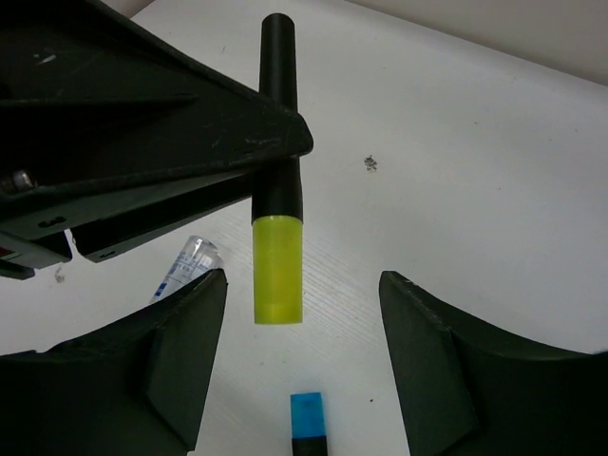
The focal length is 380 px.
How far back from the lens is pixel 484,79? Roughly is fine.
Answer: It's roughly 48 cm from the lens.
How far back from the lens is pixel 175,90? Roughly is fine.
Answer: It's roughly 10 cm from the lens.
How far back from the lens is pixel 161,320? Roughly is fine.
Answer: It's roughly 9 cm from the lens.
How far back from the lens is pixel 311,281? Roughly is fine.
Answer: It's roughly 36 cm from the lens.
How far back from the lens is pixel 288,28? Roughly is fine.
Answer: It's roughly 13 cm from the lens.
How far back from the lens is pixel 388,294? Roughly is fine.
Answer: It's roughly 13 cm from the lens.
